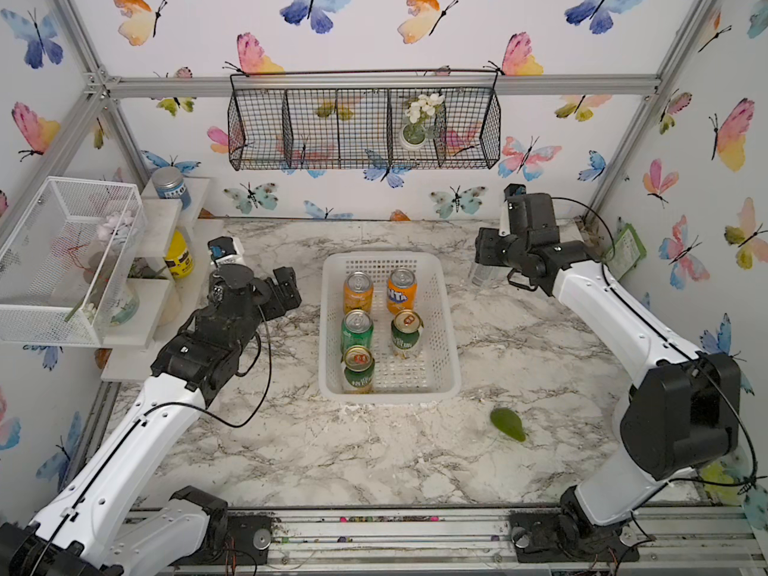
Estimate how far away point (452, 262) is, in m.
1.14
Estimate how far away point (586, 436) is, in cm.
86.5
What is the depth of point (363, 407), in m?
0.90
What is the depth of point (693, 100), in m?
0.90
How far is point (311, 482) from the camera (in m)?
0.82
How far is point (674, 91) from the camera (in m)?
0.94
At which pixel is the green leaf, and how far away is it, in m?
(505, 417), 0.878 m
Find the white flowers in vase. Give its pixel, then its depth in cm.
(412, 134), 97.4 cm
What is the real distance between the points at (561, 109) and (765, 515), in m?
0.84
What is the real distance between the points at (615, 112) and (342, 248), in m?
0.71
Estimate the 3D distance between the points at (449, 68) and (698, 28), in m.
0.46
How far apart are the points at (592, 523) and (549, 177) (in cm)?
80.0
